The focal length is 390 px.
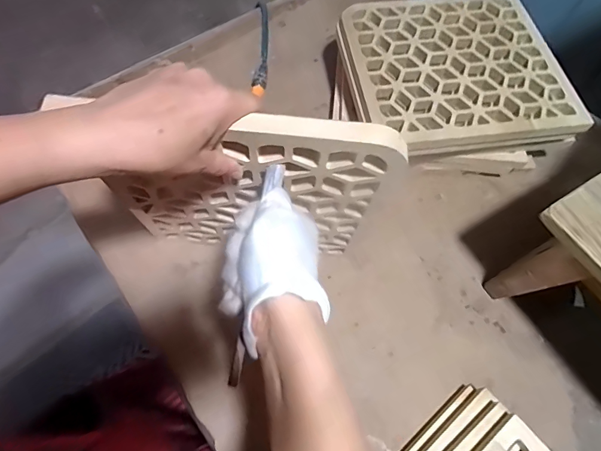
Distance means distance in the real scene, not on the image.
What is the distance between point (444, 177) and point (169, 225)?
0.439 metres

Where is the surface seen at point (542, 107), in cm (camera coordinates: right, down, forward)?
(34.9, -17.0, 56.6)

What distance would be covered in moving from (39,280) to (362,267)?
1.538 m

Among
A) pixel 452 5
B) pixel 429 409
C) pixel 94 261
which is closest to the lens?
pixel 429 409

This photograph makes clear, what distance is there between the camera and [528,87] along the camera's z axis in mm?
586

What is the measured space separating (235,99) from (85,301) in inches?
62.28

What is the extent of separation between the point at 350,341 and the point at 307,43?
60.1 centimetres

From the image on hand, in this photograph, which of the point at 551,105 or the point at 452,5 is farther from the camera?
the point at 452,5

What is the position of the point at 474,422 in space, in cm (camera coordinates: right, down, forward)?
(20.0, 22.6, 45.2)

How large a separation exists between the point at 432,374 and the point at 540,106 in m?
0.410

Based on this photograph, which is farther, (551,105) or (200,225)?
(551,105)

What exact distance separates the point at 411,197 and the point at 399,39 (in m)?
0.256

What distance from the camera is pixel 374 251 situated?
58.3 cm

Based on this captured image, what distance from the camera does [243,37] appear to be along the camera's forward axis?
0.795 m

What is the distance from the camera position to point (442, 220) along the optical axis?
613 mm

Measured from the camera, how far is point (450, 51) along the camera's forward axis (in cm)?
61.6

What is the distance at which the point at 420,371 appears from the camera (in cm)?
51.2

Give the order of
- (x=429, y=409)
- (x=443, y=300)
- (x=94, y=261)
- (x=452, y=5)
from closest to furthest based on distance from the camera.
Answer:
(x=429, y=409) < (x=443, y=300) < (x=452, y=5) < (x=94, y=261)

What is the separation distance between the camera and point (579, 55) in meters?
1.725

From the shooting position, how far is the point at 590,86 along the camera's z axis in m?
1.729

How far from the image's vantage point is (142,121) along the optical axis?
0.249 metres

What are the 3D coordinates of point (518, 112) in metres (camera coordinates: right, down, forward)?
(0.313, -0.162, 0.563)
